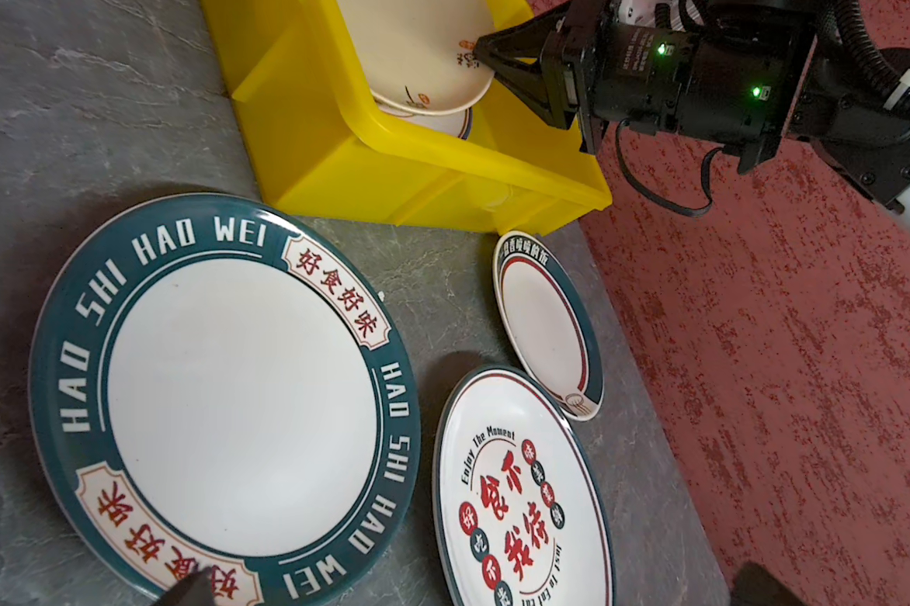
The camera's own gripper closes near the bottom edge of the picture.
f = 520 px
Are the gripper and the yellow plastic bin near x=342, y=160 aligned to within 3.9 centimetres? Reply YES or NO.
NO
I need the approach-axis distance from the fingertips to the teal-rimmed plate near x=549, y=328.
39.2 centimetres
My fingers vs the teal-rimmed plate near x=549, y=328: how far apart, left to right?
7.6 centimetres right
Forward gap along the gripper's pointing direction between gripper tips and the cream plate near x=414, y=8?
38.2 centimetres
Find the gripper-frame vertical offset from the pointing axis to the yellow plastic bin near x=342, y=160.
2.5 centimetres up
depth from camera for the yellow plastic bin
27.2 centimetres
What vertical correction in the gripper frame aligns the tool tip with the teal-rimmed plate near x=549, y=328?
17.5 centimetres down
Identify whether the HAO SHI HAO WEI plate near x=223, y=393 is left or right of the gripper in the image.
left
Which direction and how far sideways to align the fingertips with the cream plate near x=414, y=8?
4.5 centimetres left
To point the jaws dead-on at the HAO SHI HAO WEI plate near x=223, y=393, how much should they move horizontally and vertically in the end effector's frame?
11.3 centimetres left; 5.4 centimetres down
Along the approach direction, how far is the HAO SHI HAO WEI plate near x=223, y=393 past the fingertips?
13.0 centimetres
